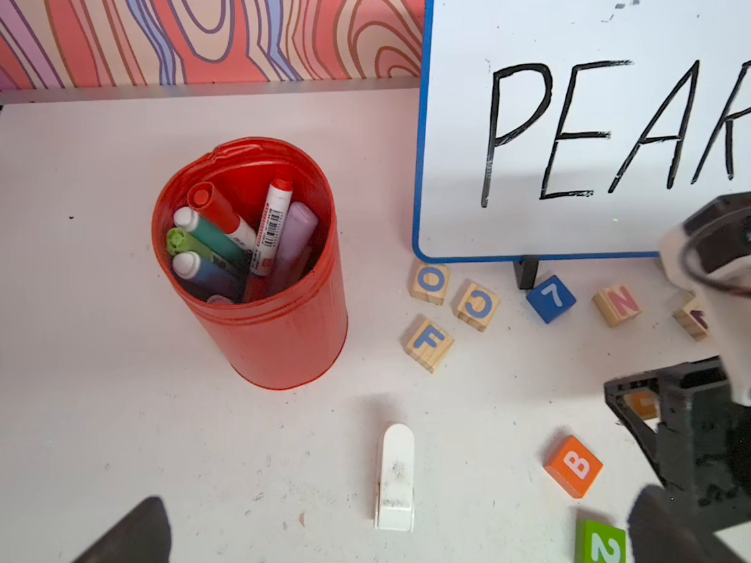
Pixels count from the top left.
> How far should you strafe to line up with the whiteboard seen at 630,111?
190 millimetres right
> Would moving the gripper 200 millimetres in its pointing direction leave it still before the whiteboard seen at 630,111? (yes/no)
yes
> Find the gripper-frame vertical offset from the pointing axis to the whiteboard seen at 630,111.
39 millimetres up
